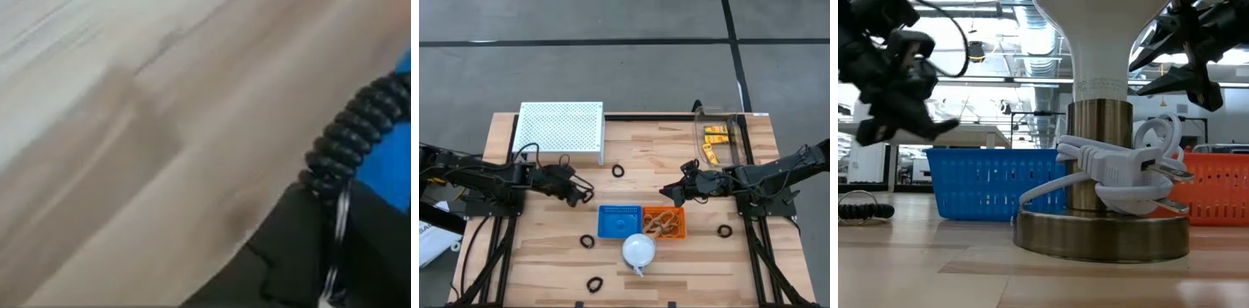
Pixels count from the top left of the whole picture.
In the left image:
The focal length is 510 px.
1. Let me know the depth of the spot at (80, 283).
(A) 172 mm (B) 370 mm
A
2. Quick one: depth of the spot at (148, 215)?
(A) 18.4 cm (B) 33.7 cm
A
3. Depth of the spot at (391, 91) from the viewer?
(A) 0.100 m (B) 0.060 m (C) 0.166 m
A
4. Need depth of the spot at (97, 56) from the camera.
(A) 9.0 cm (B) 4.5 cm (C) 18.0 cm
C
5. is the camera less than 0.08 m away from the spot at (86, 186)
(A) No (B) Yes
A
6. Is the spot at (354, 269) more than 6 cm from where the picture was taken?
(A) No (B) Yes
B
